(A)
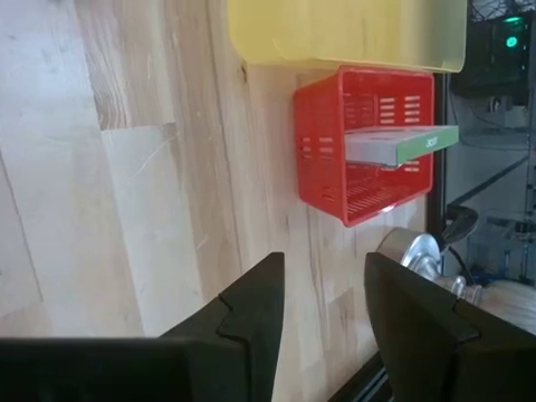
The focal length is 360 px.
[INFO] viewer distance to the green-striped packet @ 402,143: 24.3 cm
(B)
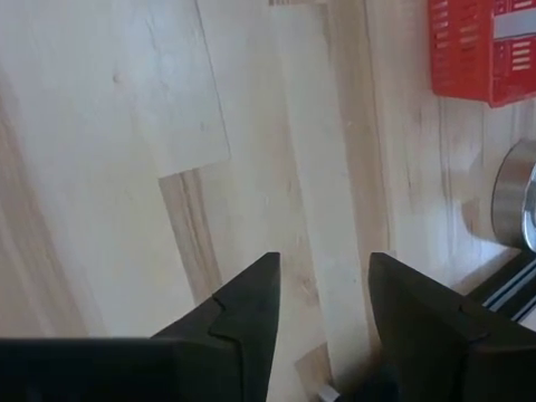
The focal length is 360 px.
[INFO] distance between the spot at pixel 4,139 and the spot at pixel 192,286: 11.5 cm
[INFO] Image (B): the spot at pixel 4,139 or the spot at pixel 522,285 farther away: the spot at pixel 522,285
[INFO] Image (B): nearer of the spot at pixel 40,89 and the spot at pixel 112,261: the spot at pixel 40,89
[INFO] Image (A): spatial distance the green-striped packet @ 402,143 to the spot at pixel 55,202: 20.9 cm
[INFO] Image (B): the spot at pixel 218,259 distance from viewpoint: 21.9 cm
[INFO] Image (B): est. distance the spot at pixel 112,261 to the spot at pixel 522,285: 44.7 cm
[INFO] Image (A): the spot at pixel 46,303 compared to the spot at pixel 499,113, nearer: the spot at pixel 46,303
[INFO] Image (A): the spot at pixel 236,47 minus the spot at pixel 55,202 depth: 5.9 cm
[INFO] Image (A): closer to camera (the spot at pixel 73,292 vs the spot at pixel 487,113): the spot at pixel 73,292
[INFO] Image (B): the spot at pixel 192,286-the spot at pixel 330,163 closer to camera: the spot at pixel 192,286
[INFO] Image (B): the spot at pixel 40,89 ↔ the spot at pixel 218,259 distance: 12.2 cm
